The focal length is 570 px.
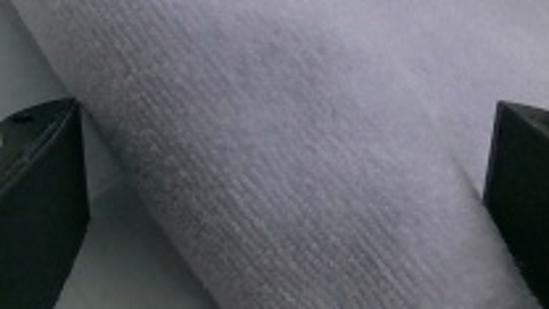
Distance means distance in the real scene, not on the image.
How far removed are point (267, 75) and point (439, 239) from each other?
31mm

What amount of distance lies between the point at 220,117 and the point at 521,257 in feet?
0.157

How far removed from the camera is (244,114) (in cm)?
7.5

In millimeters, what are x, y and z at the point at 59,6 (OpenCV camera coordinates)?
(-30, -21, 77)

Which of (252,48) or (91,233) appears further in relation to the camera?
(91,233)

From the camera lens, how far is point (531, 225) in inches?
3.31

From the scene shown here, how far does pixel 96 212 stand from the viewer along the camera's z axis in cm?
10.3

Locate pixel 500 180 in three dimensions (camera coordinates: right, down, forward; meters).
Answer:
(0.035, 0.004, 0.092)

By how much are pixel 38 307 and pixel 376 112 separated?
0.052 metres

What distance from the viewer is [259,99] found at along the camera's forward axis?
0.076m

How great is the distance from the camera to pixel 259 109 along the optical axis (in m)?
0.076

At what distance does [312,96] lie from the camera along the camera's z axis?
0.078m

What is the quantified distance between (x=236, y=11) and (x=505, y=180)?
4.8 centimetres

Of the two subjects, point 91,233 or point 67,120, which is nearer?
point 67,120

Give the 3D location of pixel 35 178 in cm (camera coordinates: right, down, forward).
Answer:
(-3.0, 0.3, 7.0)

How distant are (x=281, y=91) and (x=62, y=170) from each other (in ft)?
0.106

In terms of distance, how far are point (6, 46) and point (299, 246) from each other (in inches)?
2.88

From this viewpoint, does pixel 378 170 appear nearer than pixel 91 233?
Yes

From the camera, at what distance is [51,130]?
0.076 m

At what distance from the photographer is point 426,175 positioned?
81 mm

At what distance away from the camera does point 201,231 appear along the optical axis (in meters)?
0.078
